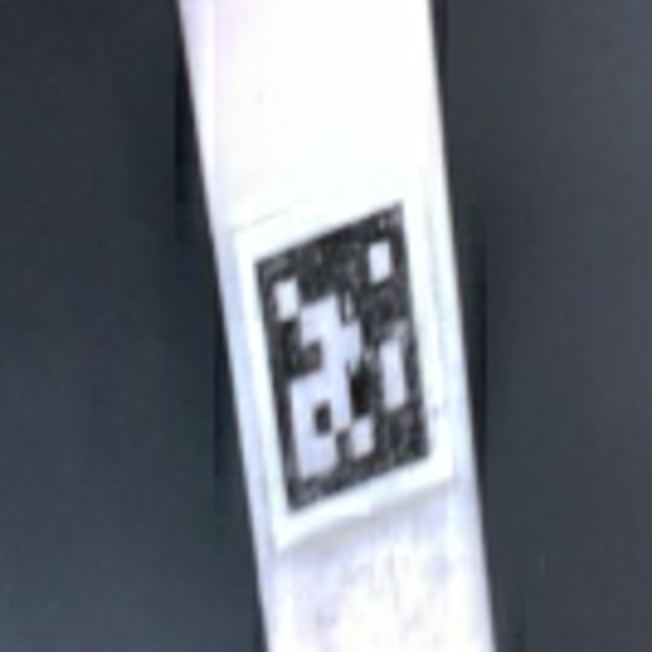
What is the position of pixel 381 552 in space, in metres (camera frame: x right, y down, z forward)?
(0.007, 0.017, 0.102)

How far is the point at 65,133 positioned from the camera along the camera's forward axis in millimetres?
124

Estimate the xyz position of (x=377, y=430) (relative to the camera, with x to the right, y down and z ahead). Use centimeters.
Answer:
(0.7, 0.8, 10.0)

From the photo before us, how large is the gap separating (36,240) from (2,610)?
3.7 cm

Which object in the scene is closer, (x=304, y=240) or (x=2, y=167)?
(x=304, y=240)

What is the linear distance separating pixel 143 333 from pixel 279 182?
1.63 inches

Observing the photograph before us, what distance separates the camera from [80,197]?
12.5cm

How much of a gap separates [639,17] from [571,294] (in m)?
0.028

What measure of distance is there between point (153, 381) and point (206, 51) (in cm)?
4.4

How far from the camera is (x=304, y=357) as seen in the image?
9.9 cm

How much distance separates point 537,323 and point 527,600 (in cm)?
2.8

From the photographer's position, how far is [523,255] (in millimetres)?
130

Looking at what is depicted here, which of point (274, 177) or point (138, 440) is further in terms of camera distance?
point (138, 440)

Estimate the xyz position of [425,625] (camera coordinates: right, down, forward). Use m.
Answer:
(0.013, 0.023, 0.103)

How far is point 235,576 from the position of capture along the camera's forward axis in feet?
0.437

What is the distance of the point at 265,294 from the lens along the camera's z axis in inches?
3.86

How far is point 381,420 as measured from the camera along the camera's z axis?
0.329 ft

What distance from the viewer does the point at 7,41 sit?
0.401ft

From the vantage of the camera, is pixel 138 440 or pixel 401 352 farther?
pixel 138 440

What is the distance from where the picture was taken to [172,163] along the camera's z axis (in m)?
0.125
